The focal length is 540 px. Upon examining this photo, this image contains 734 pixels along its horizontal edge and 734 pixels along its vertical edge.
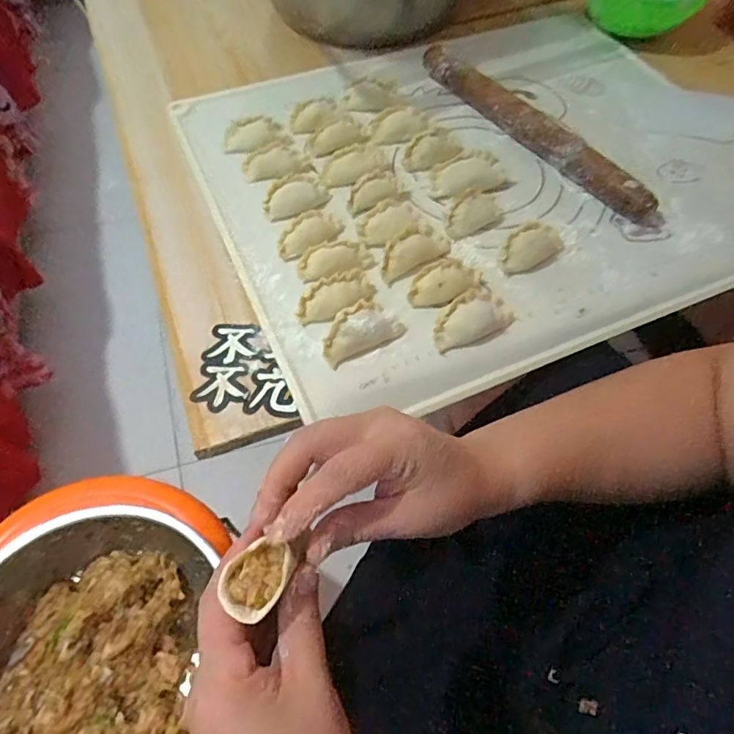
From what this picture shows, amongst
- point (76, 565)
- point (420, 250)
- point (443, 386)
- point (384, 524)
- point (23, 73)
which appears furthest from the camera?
point (23, 73)

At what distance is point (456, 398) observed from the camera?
0.382m

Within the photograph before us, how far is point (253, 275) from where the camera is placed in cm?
41.9

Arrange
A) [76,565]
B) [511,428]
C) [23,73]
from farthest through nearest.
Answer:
[23,73] > [76,565] > [511,428]

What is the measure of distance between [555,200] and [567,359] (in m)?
0.164

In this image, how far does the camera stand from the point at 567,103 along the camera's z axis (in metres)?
0.557

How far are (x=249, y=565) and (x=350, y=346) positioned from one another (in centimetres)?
17.2

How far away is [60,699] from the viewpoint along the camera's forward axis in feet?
1.450

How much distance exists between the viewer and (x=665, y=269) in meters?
0.444

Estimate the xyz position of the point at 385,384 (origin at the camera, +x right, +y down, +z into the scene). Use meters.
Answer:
(0.013, 0.012, 0.369)

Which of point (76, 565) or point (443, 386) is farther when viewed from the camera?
point (76, 565)

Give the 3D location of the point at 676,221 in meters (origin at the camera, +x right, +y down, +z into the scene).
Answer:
(0.267, -0.125, 0.467)

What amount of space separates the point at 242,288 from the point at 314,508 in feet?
0.728

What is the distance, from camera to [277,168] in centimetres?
47.5

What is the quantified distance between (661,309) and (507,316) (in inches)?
5.02

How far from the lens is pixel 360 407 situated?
36.6 cm

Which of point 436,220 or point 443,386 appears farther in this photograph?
point 436,220

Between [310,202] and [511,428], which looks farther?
[310,202]

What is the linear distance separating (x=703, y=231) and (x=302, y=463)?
1.345 feet

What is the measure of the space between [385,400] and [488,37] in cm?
47.8

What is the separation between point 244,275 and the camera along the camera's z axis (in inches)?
16.45

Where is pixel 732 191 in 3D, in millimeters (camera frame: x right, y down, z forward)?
(333, -160, 494)

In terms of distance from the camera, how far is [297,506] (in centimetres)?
24.4
